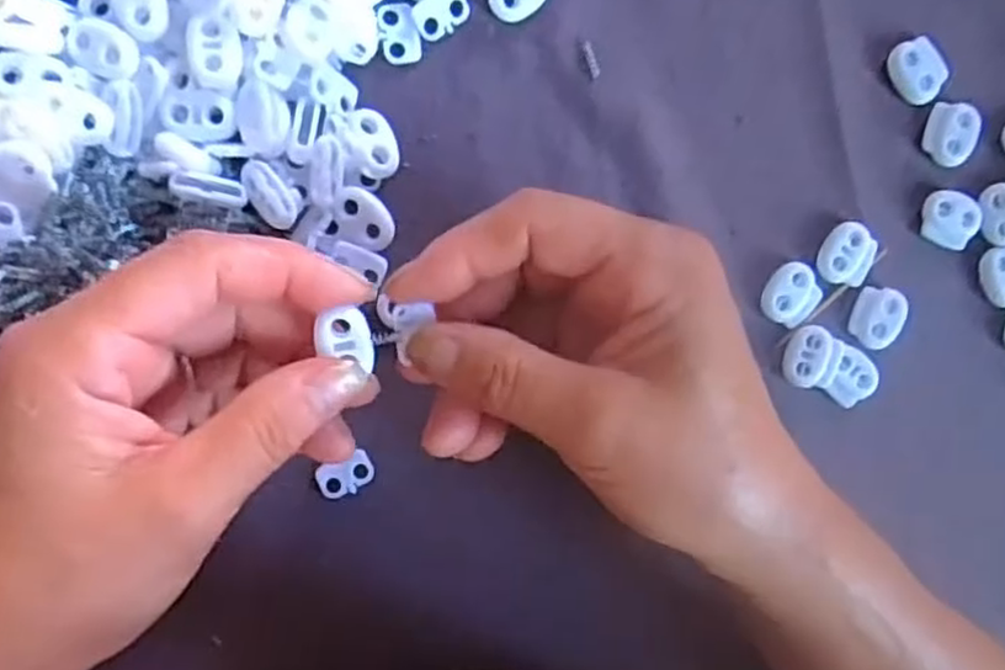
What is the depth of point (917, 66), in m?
0.300
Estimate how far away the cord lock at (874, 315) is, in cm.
30.8
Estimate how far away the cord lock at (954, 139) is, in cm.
30.6
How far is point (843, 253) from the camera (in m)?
0.302
